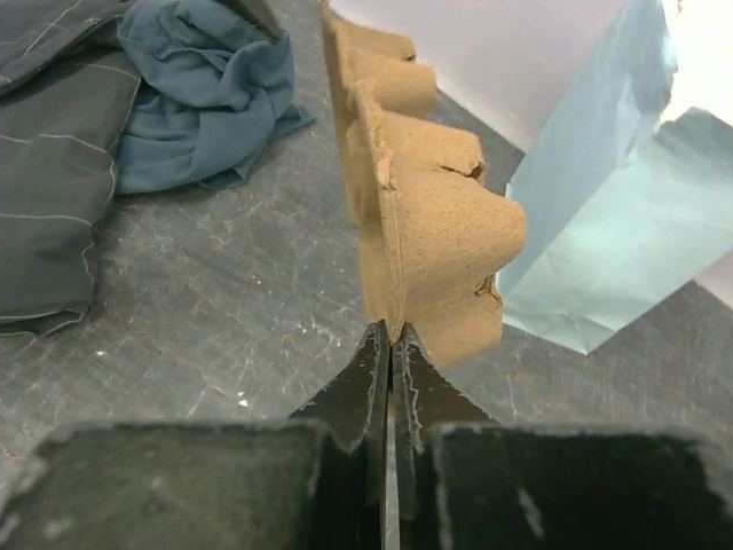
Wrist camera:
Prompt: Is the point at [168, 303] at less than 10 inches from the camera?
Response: No.

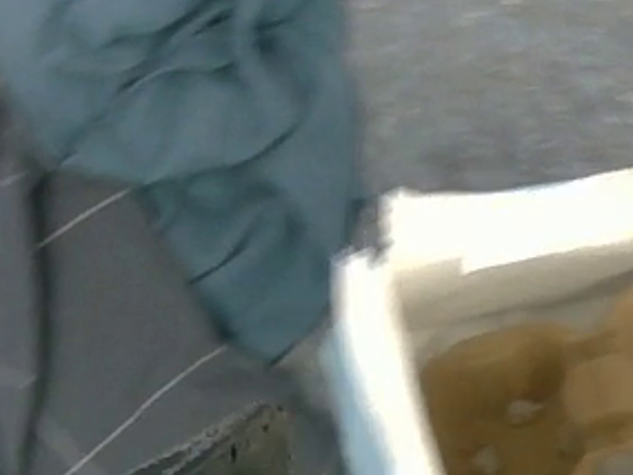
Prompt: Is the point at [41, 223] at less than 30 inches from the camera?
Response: Yes.

